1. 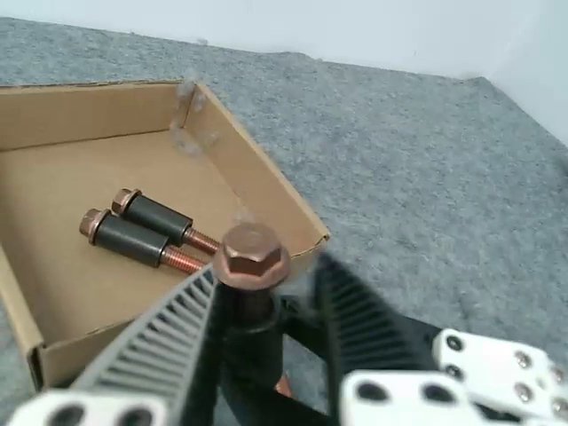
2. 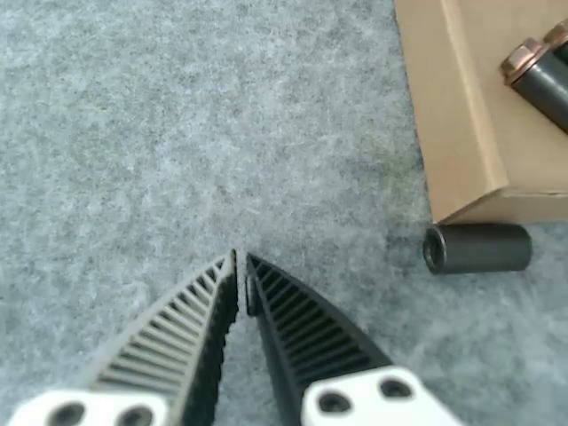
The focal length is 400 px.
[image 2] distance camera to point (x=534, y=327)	14.1 centimeters.
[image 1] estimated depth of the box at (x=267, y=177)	28.7 centimeters.
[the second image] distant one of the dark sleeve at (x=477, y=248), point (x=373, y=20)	Point (x=373, y=20).
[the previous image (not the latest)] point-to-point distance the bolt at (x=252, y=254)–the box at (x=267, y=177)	17.9 centimeters.
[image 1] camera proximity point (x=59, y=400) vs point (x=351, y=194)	Point (x=59, y=400).
